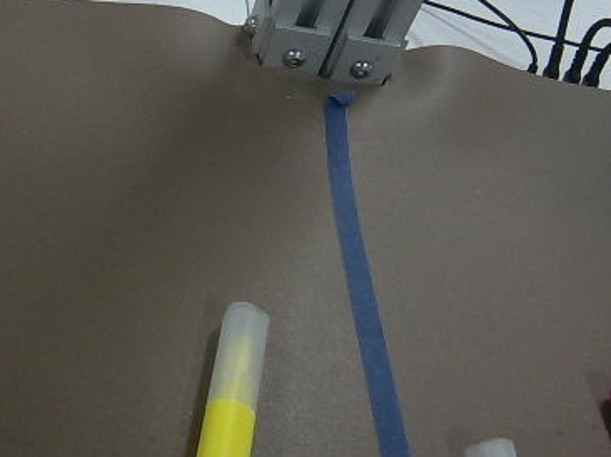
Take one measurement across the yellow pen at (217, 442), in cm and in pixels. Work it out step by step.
True span ≈ 1.6 cm
Edges: (199, 439), (251, 449)
Span in the image = √((251 − 199)² + (449 − 439)²) = 53 px
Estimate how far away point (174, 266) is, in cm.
27.2
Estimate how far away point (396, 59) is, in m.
0.35
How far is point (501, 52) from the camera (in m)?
0.62
